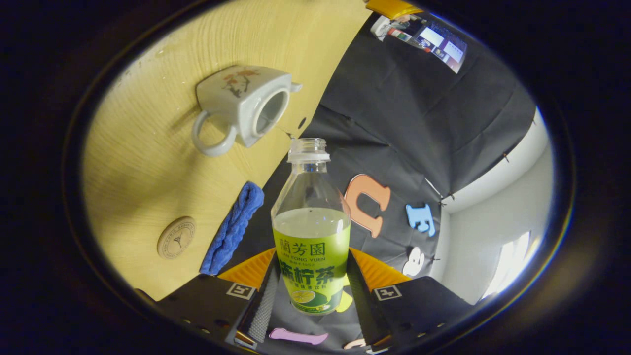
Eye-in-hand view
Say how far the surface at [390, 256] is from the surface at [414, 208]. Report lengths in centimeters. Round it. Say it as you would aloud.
Thirty-one centimetres.

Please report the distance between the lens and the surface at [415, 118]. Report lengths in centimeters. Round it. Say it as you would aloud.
Sixty-seven centimetres.

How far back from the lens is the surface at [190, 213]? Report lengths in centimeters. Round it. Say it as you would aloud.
Nineteen centimetres.

